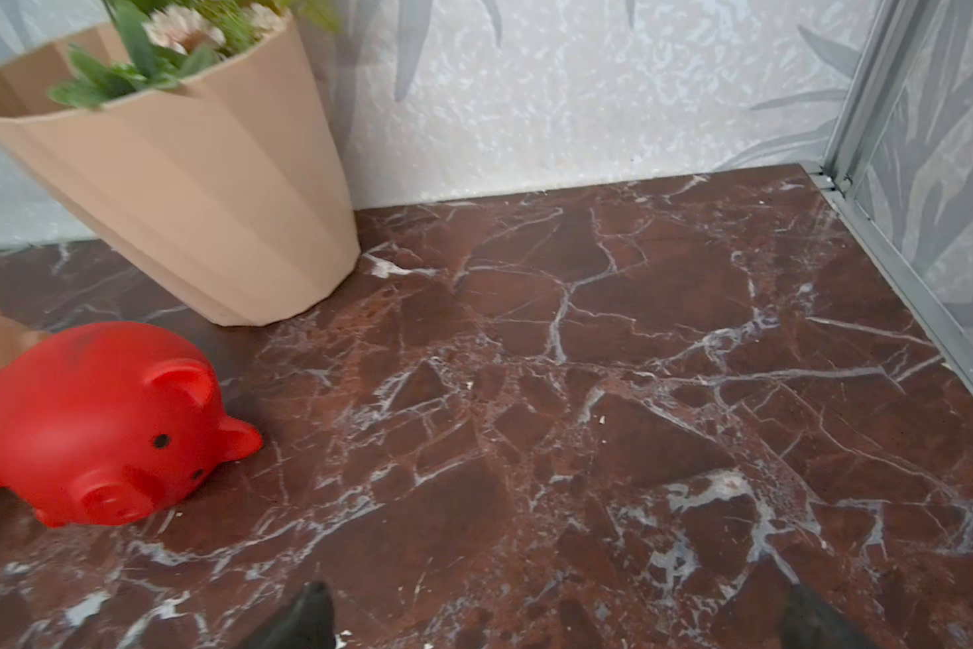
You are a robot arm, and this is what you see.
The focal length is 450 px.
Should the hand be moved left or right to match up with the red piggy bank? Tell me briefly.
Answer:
Left, that's it.
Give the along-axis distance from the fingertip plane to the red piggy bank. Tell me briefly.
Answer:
5.1 inches in the pointing direction.
